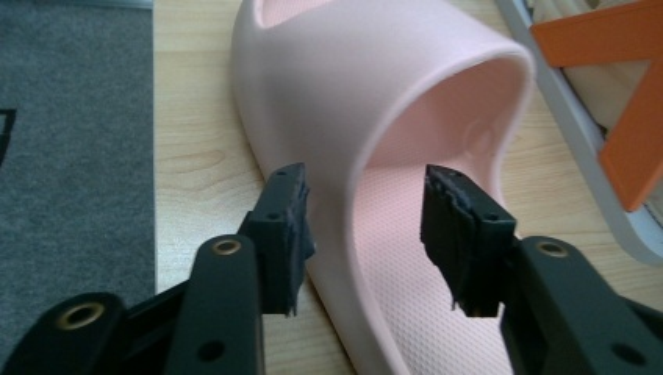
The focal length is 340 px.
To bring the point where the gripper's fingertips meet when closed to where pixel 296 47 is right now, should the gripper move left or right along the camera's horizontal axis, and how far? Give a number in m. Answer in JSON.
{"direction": "left", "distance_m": 0.023}

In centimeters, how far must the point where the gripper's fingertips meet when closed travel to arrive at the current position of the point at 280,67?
5.7

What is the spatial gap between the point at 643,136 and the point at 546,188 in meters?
0.054

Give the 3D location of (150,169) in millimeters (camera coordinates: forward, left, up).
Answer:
(798, 427, 43)

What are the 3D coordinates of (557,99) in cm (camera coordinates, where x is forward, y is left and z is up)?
(23.0, -15.4, 6.1)

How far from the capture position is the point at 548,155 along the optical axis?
217 mm

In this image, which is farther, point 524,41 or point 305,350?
point 524,41

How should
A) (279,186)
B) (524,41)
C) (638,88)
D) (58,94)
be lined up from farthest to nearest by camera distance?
1. (58,94)
2. (524,41)
3. (638,88)
4. (279,186)

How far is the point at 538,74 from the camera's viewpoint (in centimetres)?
24.2

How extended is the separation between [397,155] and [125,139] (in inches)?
32.81

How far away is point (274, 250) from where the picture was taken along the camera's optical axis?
74mm

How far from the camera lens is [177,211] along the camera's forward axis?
14.3cm

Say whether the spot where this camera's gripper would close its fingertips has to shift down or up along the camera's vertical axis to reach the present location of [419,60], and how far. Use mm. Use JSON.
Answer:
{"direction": "up", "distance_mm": 44}

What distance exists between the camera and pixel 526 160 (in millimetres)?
210

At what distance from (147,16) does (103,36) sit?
5.38 inches

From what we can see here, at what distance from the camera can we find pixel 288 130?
12.5 cm

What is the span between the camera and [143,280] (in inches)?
27.58

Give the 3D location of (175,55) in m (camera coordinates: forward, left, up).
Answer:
(0.173, 0.080, 0.068)

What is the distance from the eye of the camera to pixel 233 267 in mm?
63

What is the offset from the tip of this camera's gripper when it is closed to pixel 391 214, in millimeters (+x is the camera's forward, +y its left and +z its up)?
(55, -20, -11)

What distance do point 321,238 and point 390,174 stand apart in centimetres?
6.9

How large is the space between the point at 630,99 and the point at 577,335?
0.208 m

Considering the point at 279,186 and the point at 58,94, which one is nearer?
the point at 279,186

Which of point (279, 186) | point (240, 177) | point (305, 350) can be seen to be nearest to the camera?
point (279, 186)

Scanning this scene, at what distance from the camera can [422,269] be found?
0.515 feet

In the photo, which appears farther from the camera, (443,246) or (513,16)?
(513,16)

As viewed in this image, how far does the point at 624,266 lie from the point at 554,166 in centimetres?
6.9
